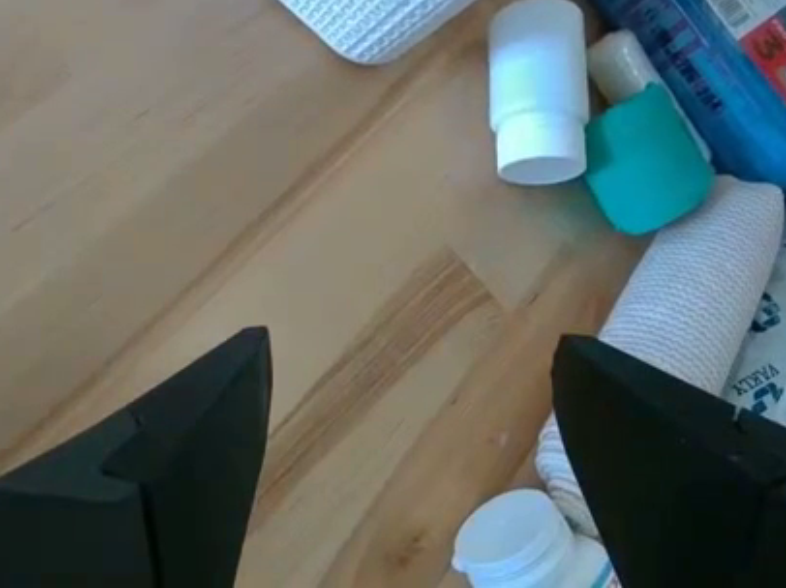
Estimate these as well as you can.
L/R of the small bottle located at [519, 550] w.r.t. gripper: Right
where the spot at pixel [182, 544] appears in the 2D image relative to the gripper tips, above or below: Below
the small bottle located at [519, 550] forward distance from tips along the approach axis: 73 mm
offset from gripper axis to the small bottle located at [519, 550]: Right by 47 mm, down by 120 mm
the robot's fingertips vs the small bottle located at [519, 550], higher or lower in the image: Higher
